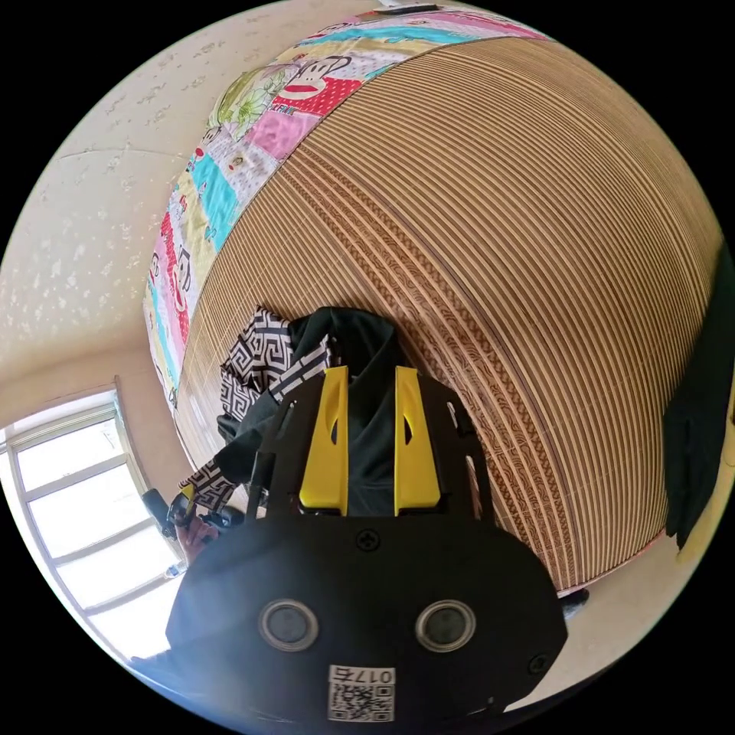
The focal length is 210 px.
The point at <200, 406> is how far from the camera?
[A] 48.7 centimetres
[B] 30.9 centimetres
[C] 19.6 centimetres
[A] 48.7 centimetres
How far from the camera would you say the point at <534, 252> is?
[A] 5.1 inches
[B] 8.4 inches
[A] 5.1 inches
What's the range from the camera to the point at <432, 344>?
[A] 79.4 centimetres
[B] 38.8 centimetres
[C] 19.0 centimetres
[C] 19.0 centimetres
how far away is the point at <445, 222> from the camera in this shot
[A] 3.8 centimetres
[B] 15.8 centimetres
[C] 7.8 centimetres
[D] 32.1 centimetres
[B] 15.8 centimetres
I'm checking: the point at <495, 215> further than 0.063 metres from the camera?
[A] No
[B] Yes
[B] Yes
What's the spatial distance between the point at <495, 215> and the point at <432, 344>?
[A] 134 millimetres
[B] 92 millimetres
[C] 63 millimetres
[A] 134 millimetres
